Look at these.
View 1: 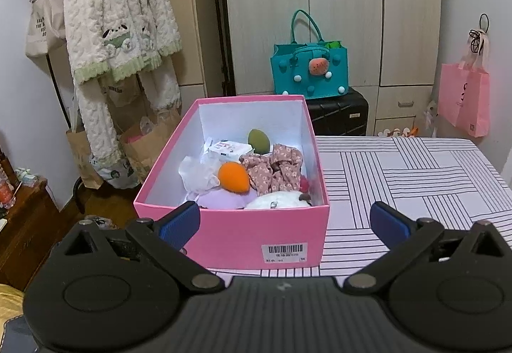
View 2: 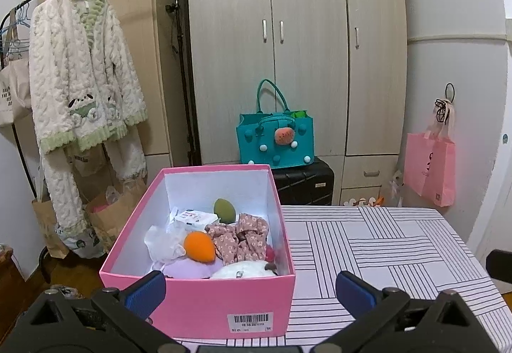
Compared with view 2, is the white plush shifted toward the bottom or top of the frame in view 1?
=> Top.
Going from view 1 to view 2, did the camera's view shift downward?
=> No.
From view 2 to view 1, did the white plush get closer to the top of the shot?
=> Yes.
